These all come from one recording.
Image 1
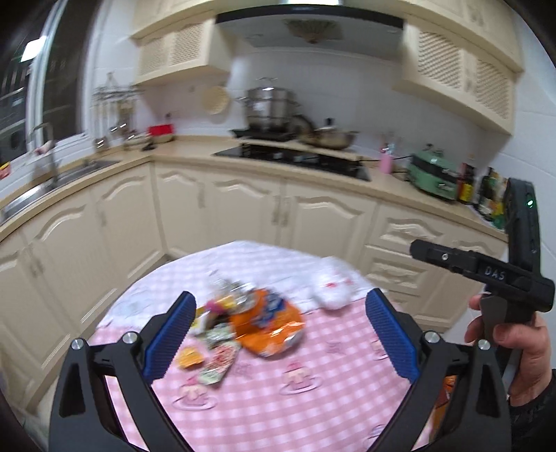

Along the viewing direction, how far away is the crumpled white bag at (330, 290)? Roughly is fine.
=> 0.35 m
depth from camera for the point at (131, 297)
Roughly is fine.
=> 0.32 m
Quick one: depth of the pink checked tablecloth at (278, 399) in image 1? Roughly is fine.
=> 0.22 m
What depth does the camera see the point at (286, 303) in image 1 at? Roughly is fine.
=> 0.31 m
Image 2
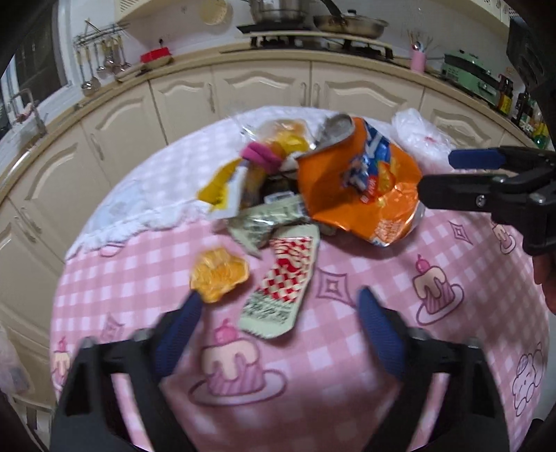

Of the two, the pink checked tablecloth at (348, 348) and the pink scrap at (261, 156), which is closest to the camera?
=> the pink checked tablecloth
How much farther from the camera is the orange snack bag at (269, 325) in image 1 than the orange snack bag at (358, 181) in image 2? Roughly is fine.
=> 0.15 m
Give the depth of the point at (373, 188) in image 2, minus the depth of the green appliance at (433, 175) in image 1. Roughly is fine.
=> -0.63 m
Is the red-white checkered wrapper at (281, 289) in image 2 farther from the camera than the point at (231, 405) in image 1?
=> no
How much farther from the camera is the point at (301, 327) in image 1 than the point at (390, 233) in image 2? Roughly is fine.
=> 0.16 m
